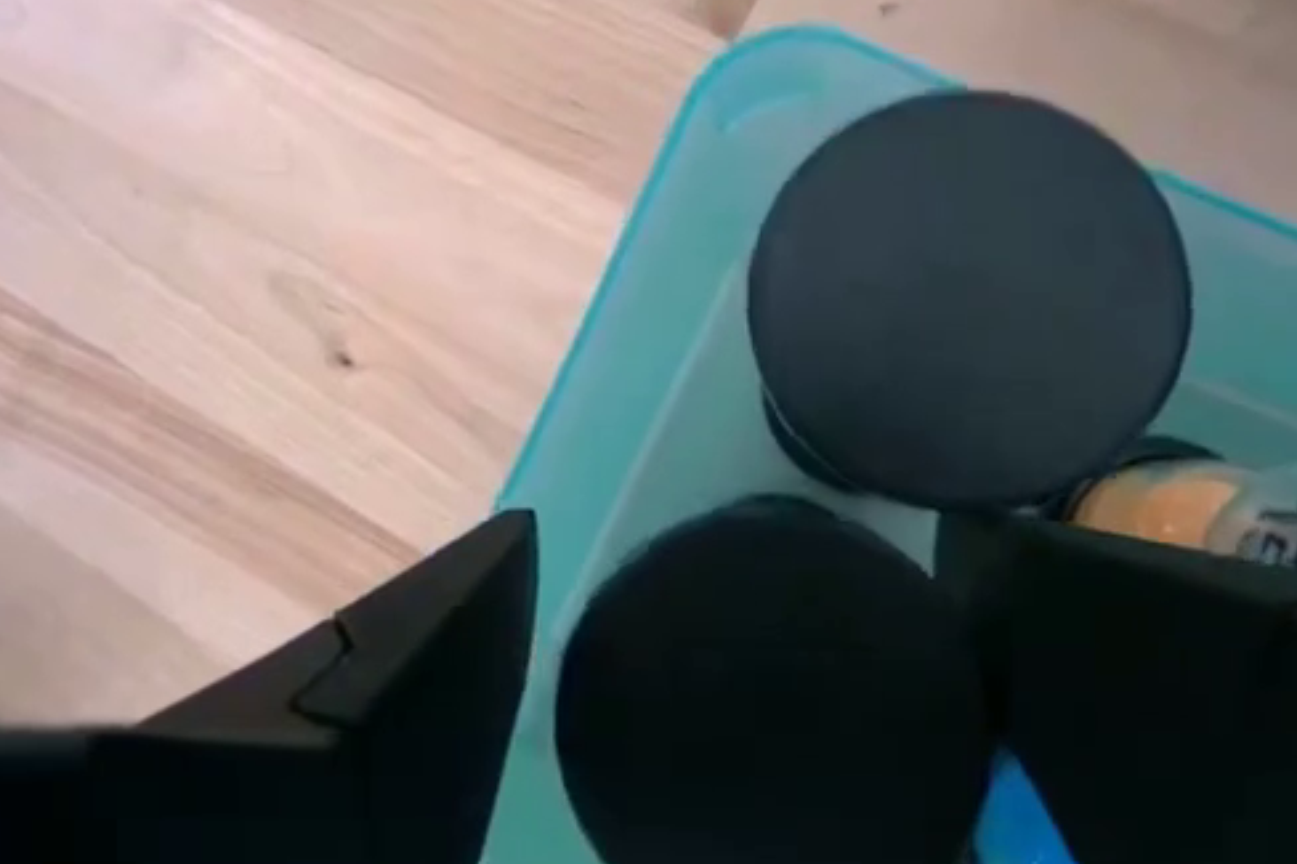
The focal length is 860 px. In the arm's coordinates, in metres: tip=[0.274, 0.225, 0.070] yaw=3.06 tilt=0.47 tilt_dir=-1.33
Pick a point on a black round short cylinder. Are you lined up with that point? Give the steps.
Black round short cylinder: at (764, 700)
Going straight down, the gripper lands at: (750, 549)
Gap right in the image ≈ 0.003 m
Gap up in the image ≈ -0.013 m
Image right, in the arm's axes = (cos(yaw), sin(yaw)) = (cos(3.06), sin(3.06)) = (-0.997, 0.082)
Image up, in the arm's axes = (-sin(yaw), cos(yaw)) = (-0.082, -0.997)
Move = gap right * image right + gap up * image up = 0.003 * (-0.997, 0.082) + (-0.013) * (-0.082, -0.997) = (-0.002, 0.013) m
New position = tip + move = (0.274, 0.225) + (-0.002, 0.013) = (0.272, 0.238) m
Length of the move = sqrt((-0.002)^2 + 0.013^2) = 0.013 m
Lined up (within 0.02 m)? 0.013 < 0.02, so yes
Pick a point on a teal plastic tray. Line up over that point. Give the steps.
Teal plastic tray: at (620, 405)
Going straight down, the gripper lands at: (750, 549)
Gap right in the image ≈ -0.035 m
Gap up in the image ≈ 0.025 m
Image right, in the arm's axes = (cos(yaw), sin(yaw)) = (cos(3.06), sin(3.06)) = (-0.997, 0.082)
Image up, in the arm's axes = (-sin(yaw), cos(yaw)) = (-0.082, -0.997)
Move = gap right * image right + gap up * image up = -0.035 * (-0.997, 0.082) + 0.025 * (-0.082, -0.997) = (0.033, -0.028) m
New position = tip + move = (0.274, 0.225) + (0.033, -0.028) = (0.307, 0.197) m
Length of the move = sqrt(0.033^2 + (-0.028)^2) = 0.043 m
Lined up already (within 0.02 m)? 0.043 >= 0.02, so no
